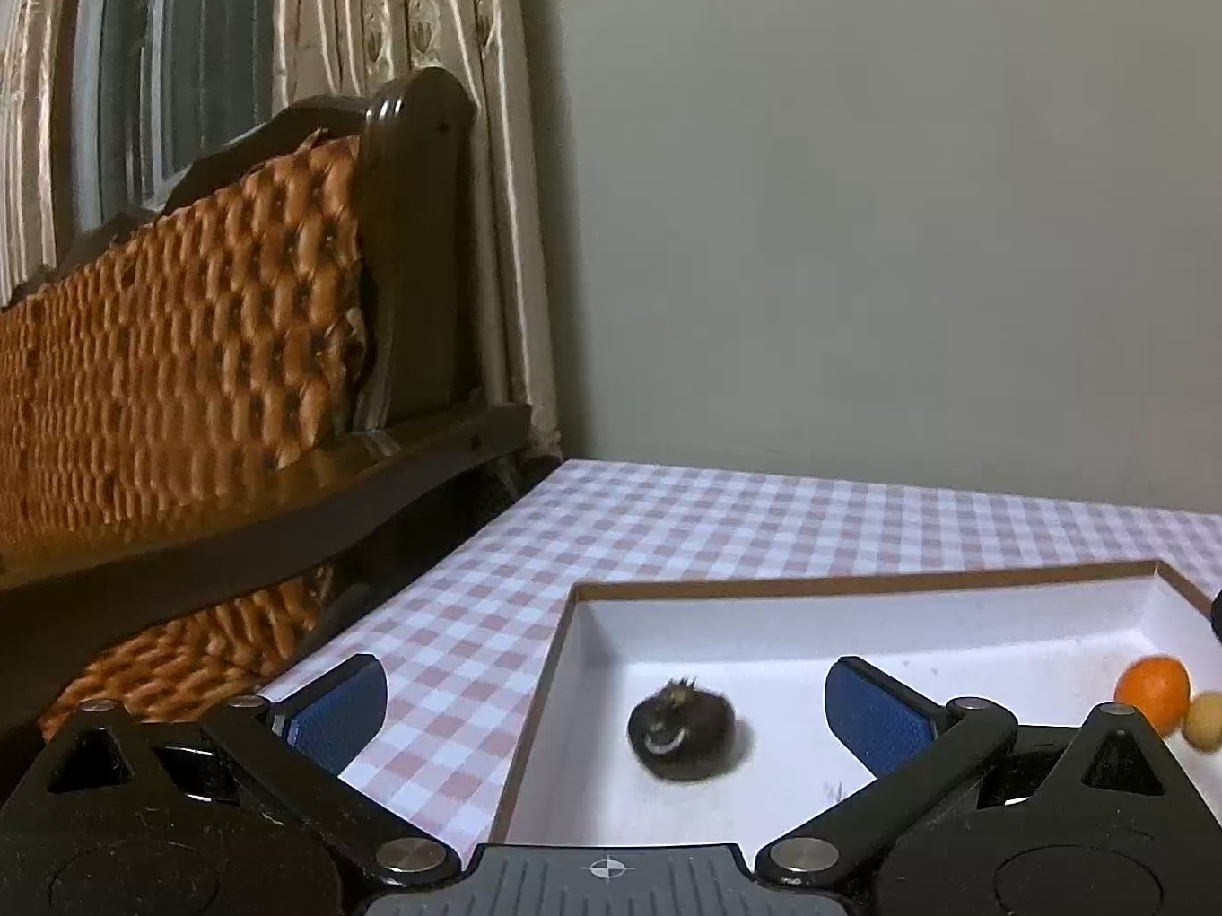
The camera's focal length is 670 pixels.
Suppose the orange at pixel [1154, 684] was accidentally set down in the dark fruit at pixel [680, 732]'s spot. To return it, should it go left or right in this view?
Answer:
right
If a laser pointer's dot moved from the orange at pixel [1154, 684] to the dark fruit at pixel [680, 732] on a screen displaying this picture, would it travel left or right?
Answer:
left
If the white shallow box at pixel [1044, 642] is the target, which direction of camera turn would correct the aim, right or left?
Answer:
right
